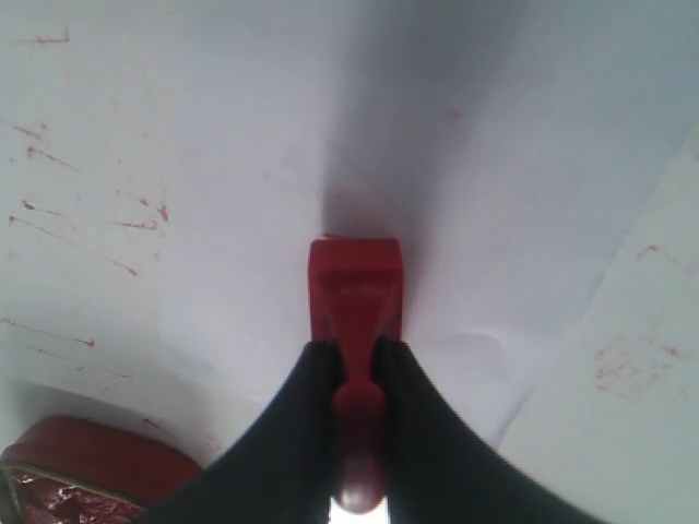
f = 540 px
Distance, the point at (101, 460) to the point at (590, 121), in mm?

around 186 mm

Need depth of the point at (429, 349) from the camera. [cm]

around 14.6 cm

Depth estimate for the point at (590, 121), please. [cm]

around 10.7 cm

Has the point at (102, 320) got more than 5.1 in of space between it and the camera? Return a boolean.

true

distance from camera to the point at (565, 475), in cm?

around 15.8 cm

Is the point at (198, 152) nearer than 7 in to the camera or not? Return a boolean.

true

